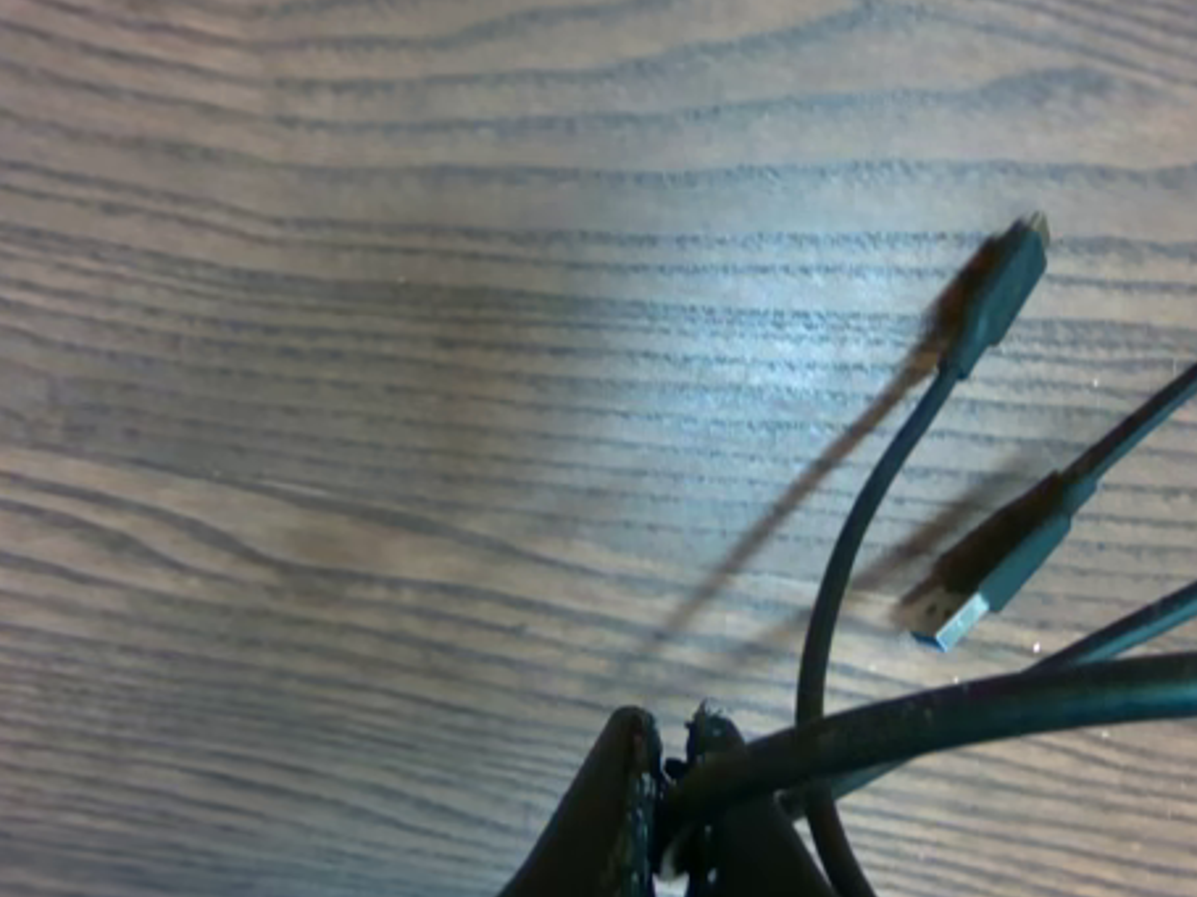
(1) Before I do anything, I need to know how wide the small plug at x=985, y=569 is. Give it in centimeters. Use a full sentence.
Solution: To fit around the small plug at x=985, y=569, the fingers should spread 1.5 cm.
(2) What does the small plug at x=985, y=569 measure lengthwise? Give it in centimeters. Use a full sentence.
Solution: The longest visible dimension of the small plug at x=985, y=569 is 4.8 cm.
